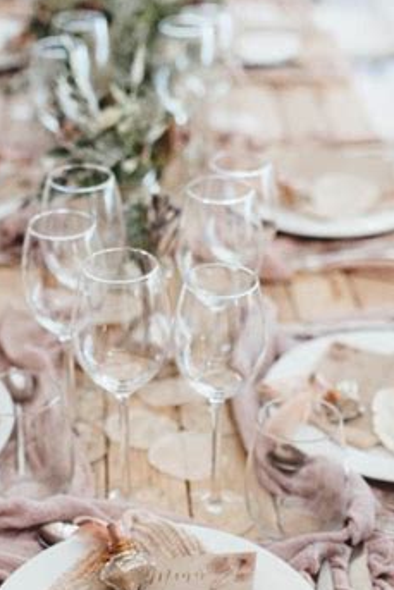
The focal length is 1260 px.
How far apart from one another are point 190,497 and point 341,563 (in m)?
0.19

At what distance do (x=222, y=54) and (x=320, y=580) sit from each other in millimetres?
1237

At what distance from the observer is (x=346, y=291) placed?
67.3 inches

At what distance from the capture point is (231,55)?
2276 millimetres

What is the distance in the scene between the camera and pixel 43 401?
1211 mm

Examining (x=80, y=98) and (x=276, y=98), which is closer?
(x=80, y=98)

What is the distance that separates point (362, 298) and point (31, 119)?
0.87m

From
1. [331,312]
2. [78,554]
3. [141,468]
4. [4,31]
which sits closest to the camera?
[78,554]

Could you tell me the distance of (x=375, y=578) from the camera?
1.16 m

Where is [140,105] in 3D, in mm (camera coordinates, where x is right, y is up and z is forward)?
(-78, 258, 1745)

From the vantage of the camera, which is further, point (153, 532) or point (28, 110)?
point (28, 110)

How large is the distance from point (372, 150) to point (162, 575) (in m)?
1.13

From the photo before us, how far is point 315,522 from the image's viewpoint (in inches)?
47.7

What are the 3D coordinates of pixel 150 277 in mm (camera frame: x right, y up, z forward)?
(-46, 17, 1255)

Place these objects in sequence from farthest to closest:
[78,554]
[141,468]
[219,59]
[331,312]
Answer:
[219,59]
[331,312]
[141,468]
[78,554]

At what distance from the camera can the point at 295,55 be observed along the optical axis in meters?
2.62

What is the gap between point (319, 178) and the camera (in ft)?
6.49

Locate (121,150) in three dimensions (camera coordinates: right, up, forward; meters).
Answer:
(-0.10, 0.19, 1.66)

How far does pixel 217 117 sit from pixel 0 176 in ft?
1.59

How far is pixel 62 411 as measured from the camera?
123 centimetres

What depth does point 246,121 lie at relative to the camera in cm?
229

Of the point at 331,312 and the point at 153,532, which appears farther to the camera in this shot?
the point at 331,312

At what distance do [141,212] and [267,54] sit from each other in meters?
1.12
